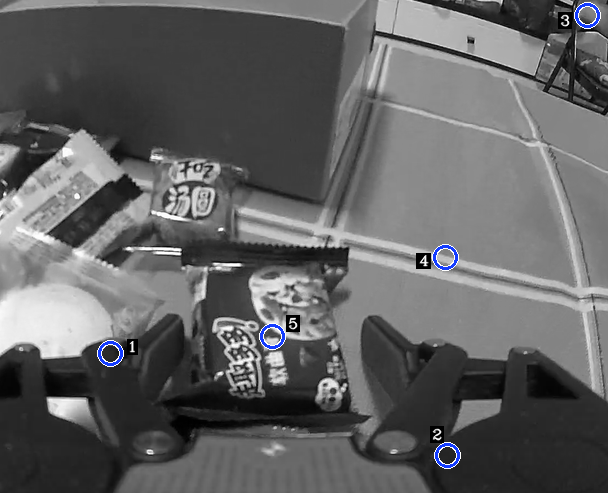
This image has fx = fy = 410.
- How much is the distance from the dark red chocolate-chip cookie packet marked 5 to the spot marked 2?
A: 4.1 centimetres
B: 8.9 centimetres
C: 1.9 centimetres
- B
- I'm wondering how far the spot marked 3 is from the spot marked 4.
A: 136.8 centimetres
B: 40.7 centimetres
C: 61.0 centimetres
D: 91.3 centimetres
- A
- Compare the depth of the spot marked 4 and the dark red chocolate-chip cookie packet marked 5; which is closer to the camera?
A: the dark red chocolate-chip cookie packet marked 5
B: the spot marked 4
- A
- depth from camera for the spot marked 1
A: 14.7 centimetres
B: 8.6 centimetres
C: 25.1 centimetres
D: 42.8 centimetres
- B
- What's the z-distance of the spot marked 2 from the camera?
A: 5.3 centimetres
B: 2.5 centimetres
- A
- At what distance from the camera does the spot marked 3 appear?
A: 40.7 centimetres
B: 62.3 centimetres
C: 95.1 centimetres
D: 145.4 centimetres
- C
